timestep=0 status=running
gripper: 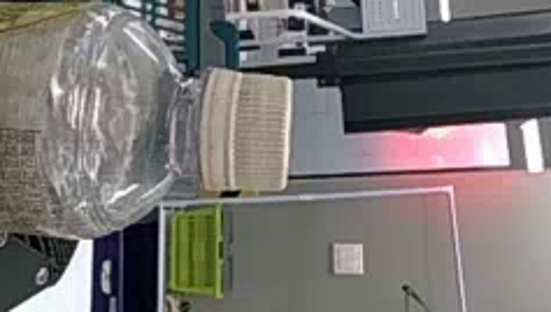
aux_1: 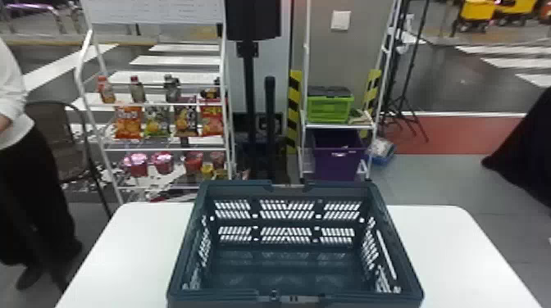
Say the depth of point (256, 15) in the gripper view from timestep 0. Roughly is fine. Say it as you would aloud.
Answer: one hundred thirty-seven centimetres
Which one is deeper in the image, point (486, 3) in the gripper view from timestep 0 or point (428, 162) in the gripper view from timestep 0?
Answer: point (486, 3) in the gripper view from timestep 0
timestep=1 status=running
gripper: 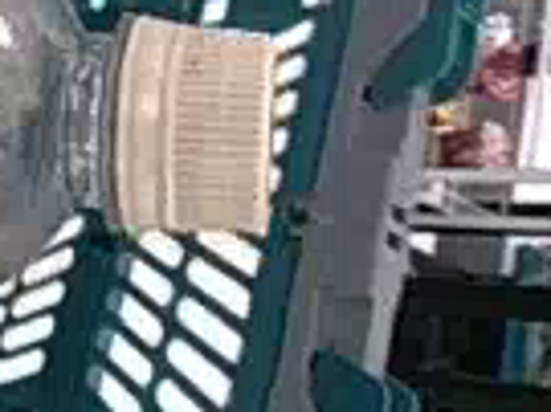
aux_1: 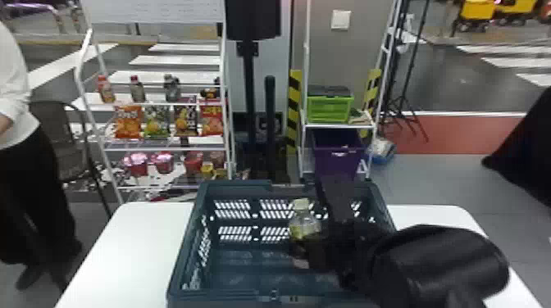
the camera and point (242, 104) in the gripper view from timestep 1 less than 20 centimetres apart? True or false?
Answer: true
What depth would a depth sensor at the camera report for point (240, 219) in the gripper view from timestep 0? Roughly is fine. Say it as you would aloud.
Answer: two hundred twenty-seven centimetres
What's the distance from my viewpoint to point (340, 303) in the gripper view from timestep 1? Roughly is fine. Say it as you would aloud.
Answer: twenty-six centimetres
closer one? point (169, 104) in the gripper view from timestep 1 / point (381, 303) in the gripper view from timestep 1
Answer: point (169, 104) in the gripper view from timestep 1
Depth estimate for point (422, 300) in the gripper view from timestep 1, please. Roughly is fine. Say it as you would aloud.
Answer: one hundred forty-six centimetres
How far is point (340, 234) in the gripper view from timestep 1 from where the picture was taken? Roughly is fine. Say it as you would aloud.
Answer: twenty-six centimetres
